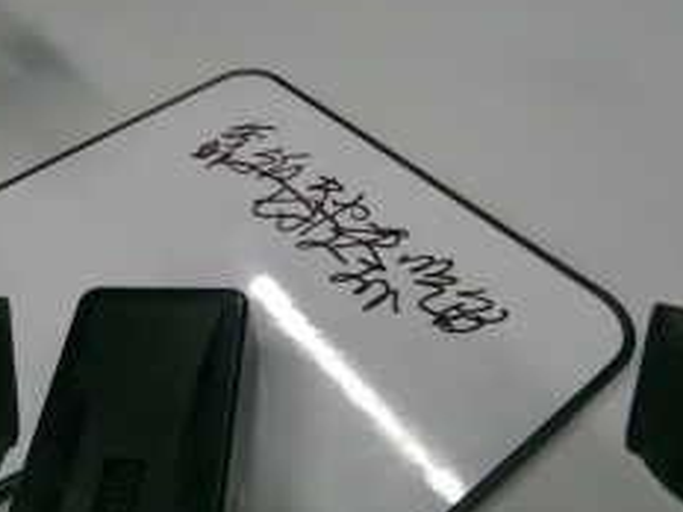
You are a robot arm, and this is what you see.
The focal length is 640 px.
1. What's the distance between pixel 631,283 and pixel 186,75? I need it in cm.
About 21.1 centimeters
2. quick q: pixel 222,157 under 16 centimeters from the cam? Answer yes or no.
No
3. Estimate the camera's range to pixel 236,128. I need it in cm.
About 27.2 centimeters
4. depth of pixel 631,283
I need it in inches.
About 8.8 inches
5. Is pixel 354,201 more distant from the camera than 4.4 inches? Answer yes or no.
Yes
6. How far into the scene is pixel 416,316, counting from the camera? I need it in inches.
About 8.2 inches
